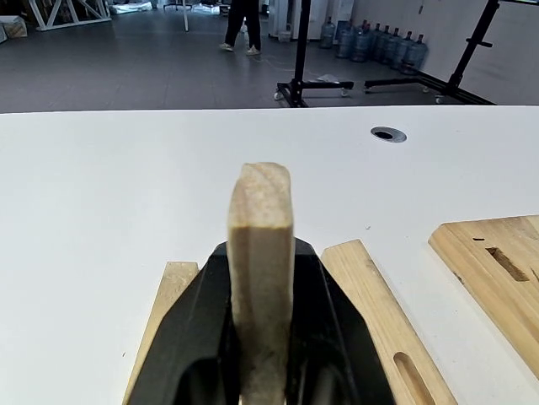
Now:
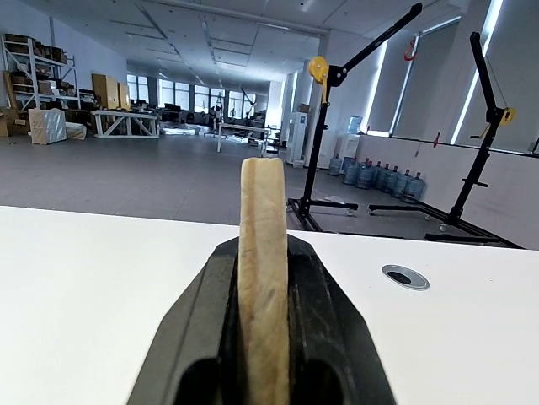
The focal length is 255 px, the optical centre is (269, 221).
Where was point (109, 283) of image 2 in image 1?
[169, 158]
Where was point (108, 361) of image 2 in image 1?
[196, 197]
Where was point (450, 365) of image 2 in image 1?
[411, 182]
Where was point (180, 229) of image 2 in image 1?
[199, 115]
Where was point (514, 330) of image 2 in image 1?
[465, 161]
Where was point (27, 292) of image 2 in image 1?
[114, 168]
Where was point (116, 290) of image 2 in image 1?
[177, 161]
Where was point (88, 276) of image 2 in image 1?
[150, 155]
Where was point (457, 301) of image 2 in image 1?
[427, 147]
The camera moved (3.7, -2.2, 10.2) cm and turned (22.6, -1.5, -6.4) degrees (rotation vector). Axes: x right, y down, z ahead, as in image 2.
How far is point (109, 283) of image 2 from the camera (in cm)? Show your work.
Same point in image 1: (169, 158)
Lens distortion: small
With the camera's turn undone = (169, 158) rotated by (-22.6, 1.5, 6.4) degrees = (181, 250)
Disparity in x = 181 - 109 = 72 px
Pixels from centre = 181 - 269 = -88 px
Depth = (focal length × move right - pixels from centre × move ahead) / disparity = (255 × 3.7 - (-88) × 10.2) / 72 = (943.5 - (-897.6)) / 72 = 1841.1 / 72 = 25.6 cm
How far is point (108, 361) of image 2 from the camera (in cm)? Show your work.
Same point in image 1: (196, 197)
Lens distortion: small
With the camera's turn undone = (196, 197) rotated by (-22.6, 1.5, 6.4) degrees = (198, 292)
Disparity in x = 198 - 108 = 90 px
Pixels from centre = 198 - 269 = -71 px
Depth = (focal length × move right - pixels from centre × move ahead) / disparity = (255 × 3.7 - (-71) × 10.2) / 90 = (943.5 - (-724.2)) / 90 = 1667.7 / 90 = 18.5 cm
